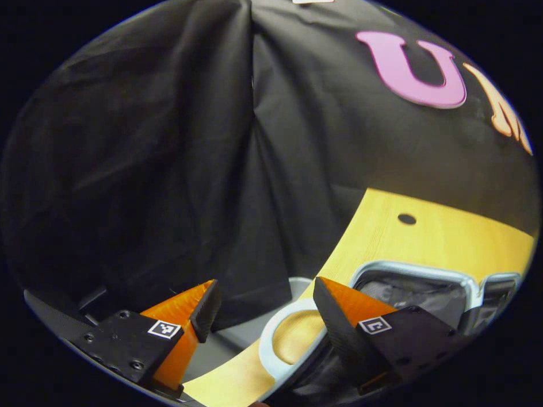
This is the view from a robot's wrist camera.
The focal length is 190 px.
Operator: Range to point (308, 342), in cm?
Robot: About 17 centimetres.
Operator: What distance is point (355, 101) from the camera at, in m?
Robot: About 0.43 metres.
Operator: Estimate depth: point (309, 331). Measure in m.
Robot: About 0.19 metres.
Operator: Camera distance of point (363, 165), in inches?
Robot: About 21 inches.
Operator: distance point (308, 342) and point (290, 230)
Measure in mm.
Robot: About 647 millimetres.
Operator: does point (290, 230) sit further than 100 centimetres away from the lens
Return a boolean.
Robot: False
